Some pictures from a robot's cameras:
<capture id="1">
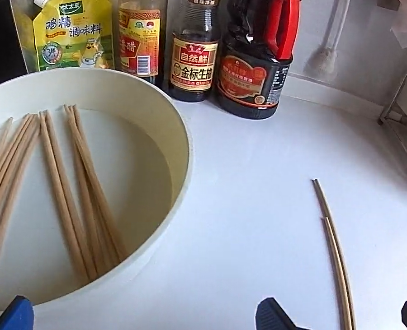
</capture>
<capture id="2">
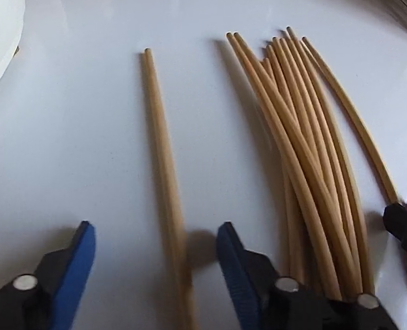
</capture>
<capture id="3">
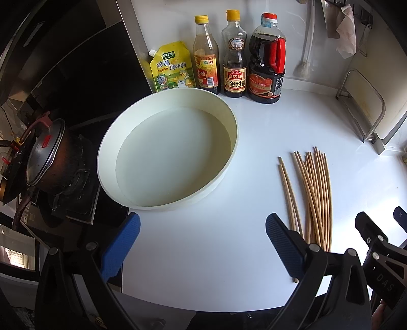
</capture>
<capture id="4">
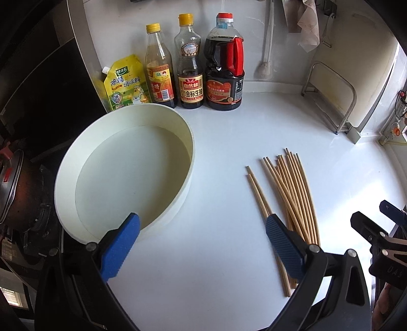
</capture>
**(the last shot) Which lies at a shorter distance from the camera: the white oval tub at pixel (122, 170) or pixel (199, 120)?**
Looks like the white oval tub at pixel (122, 170).

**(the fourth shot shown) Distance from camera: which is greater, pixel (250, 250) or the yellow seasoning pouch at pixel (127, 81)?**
That's the yellow seasoning pouch at pixel (127, 81).

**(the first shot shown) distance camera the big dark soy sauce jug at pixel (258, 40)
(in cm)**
Maybe 33.9cm.

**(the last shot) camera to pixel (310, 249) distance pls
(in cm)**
Looks like 6.1cm.

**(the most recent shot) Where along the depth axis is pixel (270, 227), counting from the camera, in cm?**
9.9cm or so.

